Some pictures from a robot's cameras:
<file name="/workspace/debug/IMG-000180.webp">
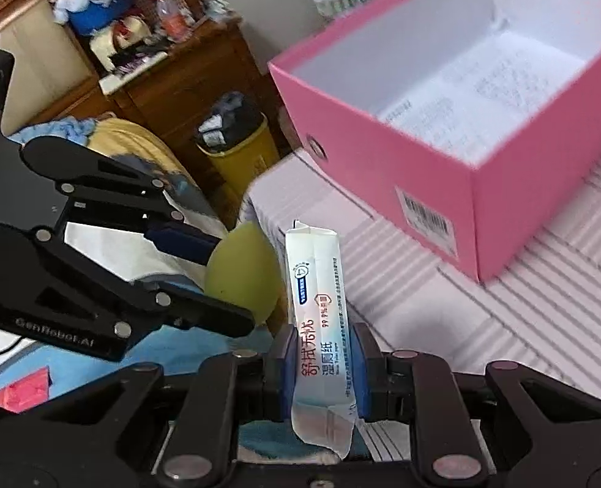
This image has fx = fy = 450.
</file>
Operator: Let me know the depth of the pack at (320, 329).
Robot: ~14.8 centimeters
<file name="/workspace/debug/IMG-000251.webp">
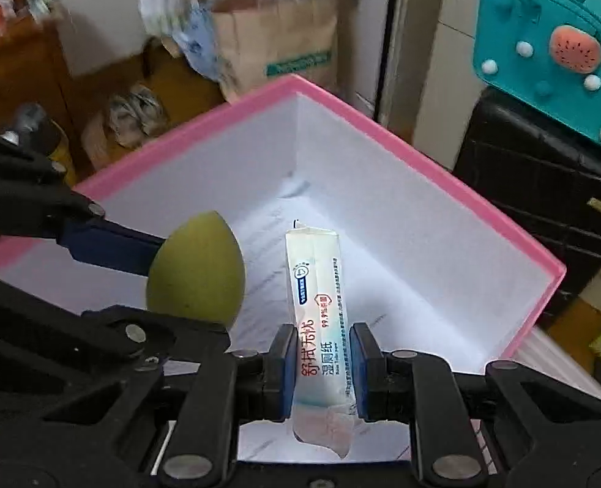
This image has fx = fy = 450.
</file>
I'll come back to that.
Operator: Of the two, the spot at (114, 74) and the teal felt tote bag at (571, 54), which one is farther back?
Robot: the spot at (114, 74)
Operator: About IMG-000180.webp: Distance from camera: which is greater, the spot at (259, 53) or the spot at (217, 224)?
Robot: the spot at (259, 53)
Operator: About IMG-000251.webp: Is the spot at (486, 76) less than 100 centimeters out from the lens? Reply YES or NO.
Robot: YES
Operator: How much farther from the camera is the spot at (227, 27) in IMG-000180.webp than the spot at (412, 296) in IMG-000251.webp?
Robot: 92.6 centimeters
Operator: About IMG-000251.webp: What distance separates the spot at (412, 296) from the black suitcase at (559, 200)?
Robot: ~52.9 centimeters
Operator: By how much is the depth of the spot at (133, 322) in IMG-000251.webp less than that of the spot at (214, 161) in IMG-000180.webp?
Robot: 119.2 centimeters
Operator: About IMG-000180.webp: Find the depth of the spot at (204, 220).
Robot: ~110.3 centimeters
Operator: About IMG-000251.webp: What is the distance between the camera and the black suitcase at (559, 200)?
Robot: ~68.0 centimeters
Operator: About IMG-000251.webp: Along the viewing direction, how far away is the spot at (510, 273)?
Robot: ~22.7 centimeters
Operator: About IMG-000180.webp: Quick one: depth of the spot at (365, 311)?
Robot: ~30.5 centimeters
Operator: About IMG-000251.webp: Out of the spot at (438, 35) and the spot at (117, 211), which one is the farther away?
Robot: the spot at (438, 35)
